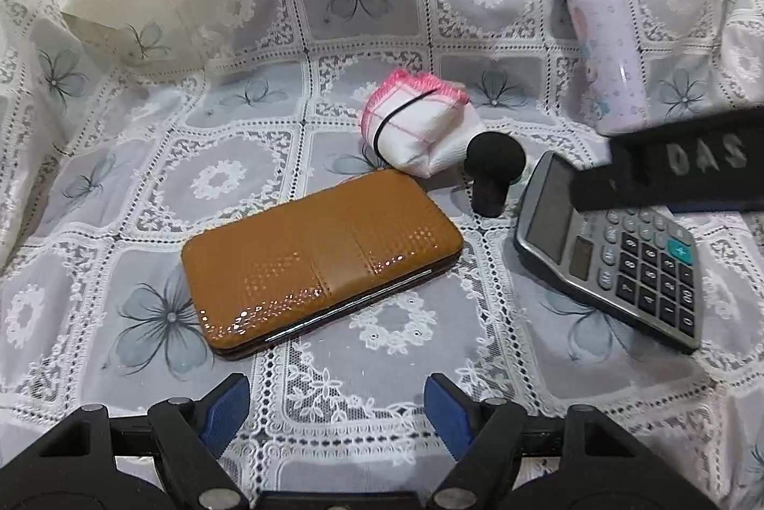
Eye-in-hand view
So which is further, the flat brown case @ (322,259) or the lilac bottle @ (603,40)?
The lilac bottle
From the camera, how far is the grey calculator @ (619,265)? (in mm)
~201 mm
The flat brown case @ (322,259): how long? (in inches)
~5.9 in
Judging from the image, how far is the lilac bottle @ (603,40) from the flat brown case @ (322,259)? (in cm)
~34.0 cm
